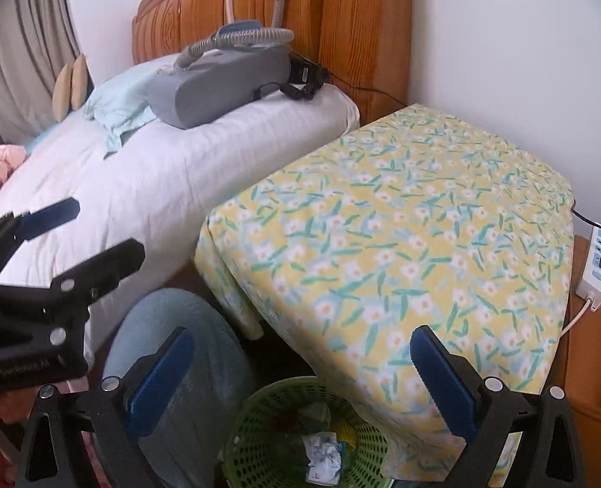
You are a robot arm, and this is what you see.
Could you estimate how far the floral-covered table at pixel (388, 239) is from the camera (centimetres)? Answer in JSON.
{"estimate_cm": 25}

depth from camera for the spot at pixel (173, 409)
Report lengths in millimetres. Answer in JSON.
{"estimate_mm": 211}

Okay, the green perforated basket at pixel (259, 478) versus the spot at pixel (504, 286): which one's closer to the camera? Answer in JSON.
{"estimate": "spot at pixel (504, 286)"}

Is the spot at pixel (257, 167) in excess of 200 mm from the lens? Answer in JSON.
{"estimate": true}

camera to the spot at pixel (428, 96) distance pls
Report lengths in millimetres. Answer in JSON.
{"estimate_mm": 484}

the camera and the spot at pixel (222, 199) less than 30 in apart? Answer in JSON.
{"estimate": true}

